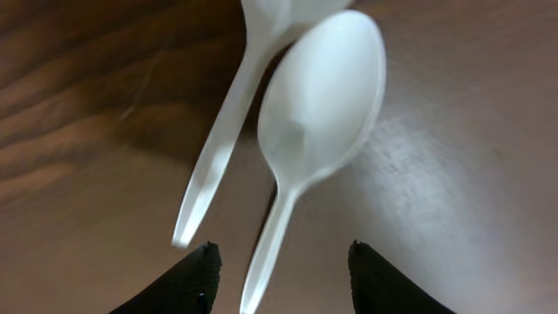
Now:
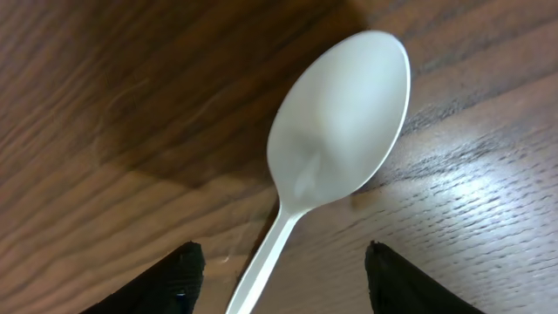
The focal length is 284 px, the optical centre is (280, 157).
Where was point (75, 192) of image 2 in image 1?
out of view
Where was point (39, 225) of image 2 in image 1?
out of view
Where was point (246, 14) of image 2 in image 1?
out of view
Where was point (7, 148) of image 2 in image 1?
out of view
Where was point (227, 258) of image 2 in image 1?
[128, 112]
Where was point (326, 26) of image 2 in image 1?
out of view
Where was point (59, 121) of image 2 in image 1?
out of view
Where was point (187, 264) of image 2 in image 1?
on the gripper
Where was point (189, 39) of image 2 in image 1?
out of view
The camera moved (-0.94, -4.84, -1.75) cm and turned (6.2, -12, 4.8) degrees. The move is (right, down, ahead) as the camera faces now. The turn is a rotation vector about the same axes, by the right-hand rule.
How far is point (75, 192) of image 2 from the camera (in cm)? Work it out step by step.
Same point in image 1: out of view, so can't triangulate
Depth by eye ≈ 13.0 cm
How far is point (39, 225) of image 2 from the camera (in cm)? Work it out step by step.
Same point in image 1: out of view, so can't triangulate
Depth by eye ≈ 14.3 cm
